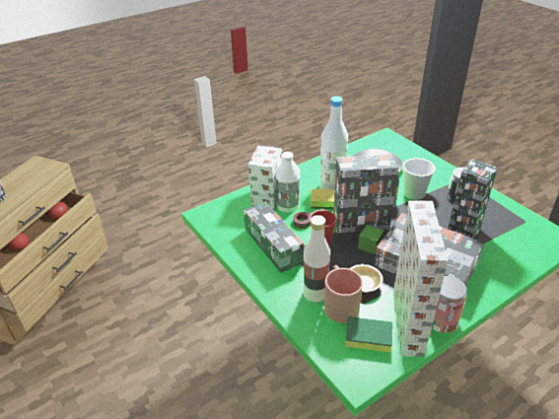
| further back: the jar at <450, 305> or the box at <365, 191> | box |
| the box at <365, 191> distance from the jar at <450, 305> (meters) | 0.38 |
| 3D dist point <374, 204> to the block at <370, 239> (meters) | 0.10 |
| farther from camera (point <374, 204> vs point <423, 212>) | point <374, 204> |
